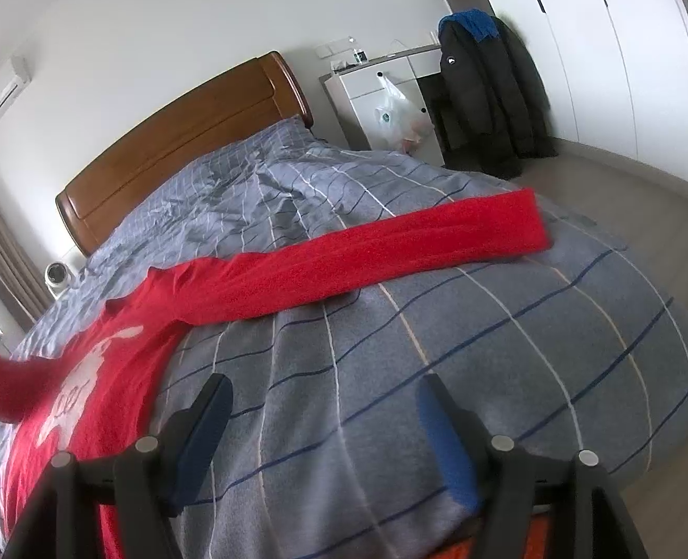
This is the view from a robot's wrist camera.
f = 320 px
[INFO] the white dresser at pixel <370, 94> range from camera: 1.5 metres.
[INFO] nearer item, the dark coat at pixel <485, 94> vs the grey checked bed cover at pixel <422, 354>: The grey checked bed cover.
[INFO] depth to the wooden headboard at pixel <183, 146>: 1.7 metres.
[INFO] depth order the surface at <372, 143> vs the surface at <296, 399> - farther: The surface at <372, 143>.
